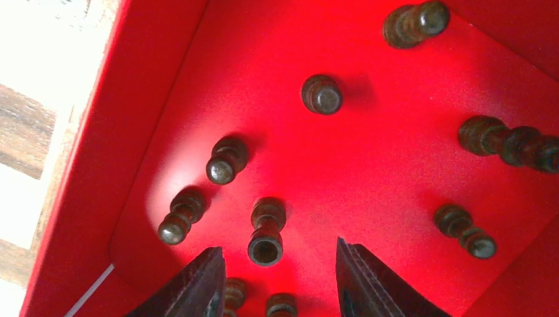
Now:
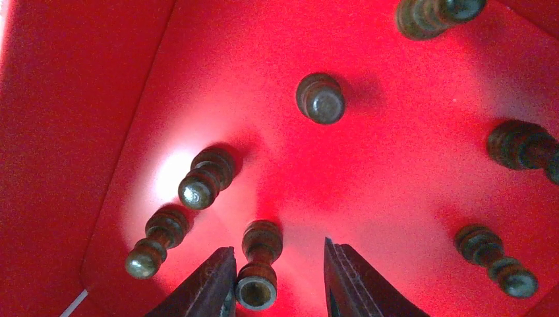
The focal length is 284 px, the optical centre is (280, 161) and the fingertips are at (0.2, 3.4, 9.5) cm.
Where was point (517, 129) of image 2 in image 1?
[480, 122]
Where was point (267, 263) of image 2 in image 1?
[274, 230]
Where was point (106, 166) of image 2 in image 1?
[139, 151]
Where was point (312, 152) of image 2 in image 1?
[314, 140]
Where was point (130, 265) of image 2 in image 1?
[163, 232]
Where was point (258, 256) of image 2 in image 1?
[266, 224]
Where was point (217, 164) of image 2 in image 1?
[235, 150]
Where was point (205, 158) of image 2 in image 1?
[225, 145]
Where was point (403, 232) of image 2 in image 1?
[390, 210]
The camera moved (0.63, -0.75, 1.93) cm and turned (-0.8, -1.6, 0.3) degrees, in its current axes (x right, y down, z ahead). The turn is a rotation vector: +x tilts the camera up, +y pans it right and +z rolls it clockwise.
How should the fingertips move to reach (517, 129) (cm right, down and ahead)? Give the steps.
In image 1: (480, 122)
Lens distortion: small
Without the rotation = (480, 122) rotated by (0.8, 1.6, -0.3) degrees = (492, 116)
Shift in x = 492 - 517 = -25 px
Pixels from centre = 492 - 280 = 212 px
Depth = (focal length × move right - pixels from centre × move ahead) / shift = (284 × 0.63 - 212 × 1.93) / (-25) = (178.92 - 409.16) / (-25) = -230.24 / (-25) = 9.2 cm
Right of the camera = (x - centre x) × depth / focal length = (517 - 280) × 9.2 / 284 = 7.7 cm
Down from the camera = (y - centre y) × depth / focal length = (129 - 161) × 9.2 / 284 = -1.0 cm
From the fingertips = (right, down, depth) - fingertips = (7.7, -1.0, 9.2) - (0.2, 3.4, 9.5) = (7.5, -4.4, -0.3) cm
Between the fingers? no
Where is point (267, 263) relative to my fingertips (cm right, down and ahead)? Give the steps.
In image 1: (274, 230)
Lens distortion: small
Without the rotation = (274, 230) rotated by (0.8, 1.6, -0.3) degrees = (282, 226)
Shift in y = 226 - 263 = -37 px
Pixels from centre = 226 - 161 = 65 px
Depth = (focal length × move down - pixels from centre × move ahead) / shift = (284 × (-0.75) - 65 × 1.93) / (-37) = (-213 - 125.45) / (-37) = -338.45 / (-37) = 9.1 cm
Right of the camera = (x - centre x) × depth / focal length = (267 - 280) × 9.1 / 284 = -0.4 cm
Down from the camera = (y - centre y) × depth / focal length = (263 - 161) × 9.1 / 284 = 3.3 cm
From the fingertips = (right, down, depth) - fingertips = (-0.4, 3.3, 9.1) - (0.2, 3.4, 9.5) = (-0.6, -0.1, -0.4) cm
Between the fingers? yes
